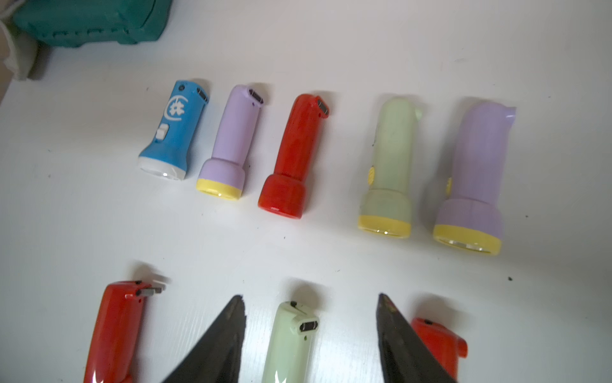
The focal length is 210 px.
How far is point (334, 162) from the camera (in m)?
0.235
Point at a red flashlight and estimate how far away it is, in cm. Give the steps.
Pixel: (283, 192)
Opposite edges: (278, 214), (316, 96)
Apparent size = √((316 − 278)² + (214 − 96)²) = 124 px
Real size ≈ 12.1 cm
Distance = focal length × real size ÷ apparent size = 210 × 12.1 ÷ 124 = 20.5 cm
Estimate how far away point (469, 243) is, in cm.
16.9
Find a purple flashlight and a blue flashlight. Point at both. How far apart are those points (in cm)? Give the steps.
Purple flashlight: pixel (220, 182), depth ≈ 22.1 cm
Blue flashlight: pixel (162, 158), depth ≈ 24.0 cm
Difference in the image plane ≈ 7.7 cm
Depth difference = 24.0 − 22.1 = 1.9 cm
Total distance = √(difference in the image plane² + depth difference²) = √(7.7² + 1.9²) = 7.9 cm
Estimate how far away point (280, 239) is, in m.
0.229
